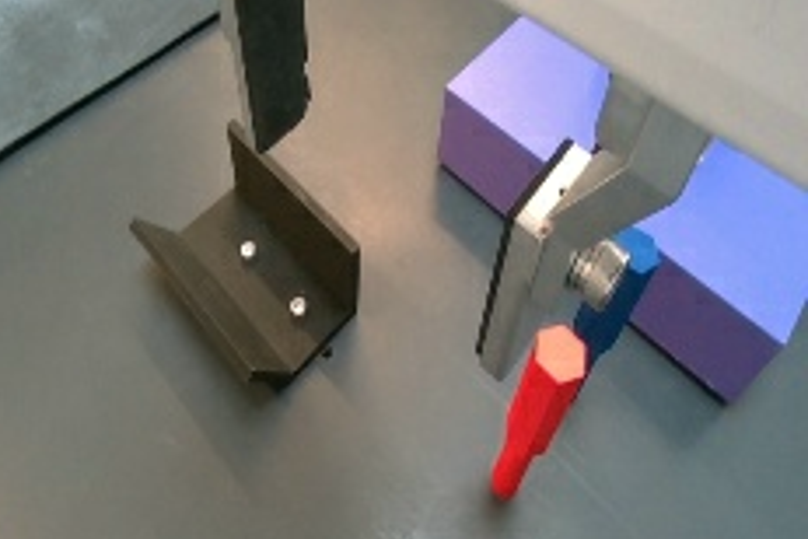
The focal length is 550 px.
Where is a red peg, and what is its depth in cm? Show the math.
Location: (536, 414)
Endpoints: (513, 405), (558, 422)
Size in pixels = sqrt((558 - 513)^2 + (422 - 405)^2) = 48 px
True size: about 2.0 cm
Depth = focal length * true size / size in pixels = 550 * 2.0 / 48 = 22.9 cm
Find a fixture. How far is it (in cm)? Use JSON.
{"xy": [257, 267], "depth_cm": 36.8}
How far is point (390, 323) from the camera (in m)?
0.356
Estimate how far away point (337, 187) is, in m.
0.408
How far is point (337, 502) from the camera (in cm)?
30.4
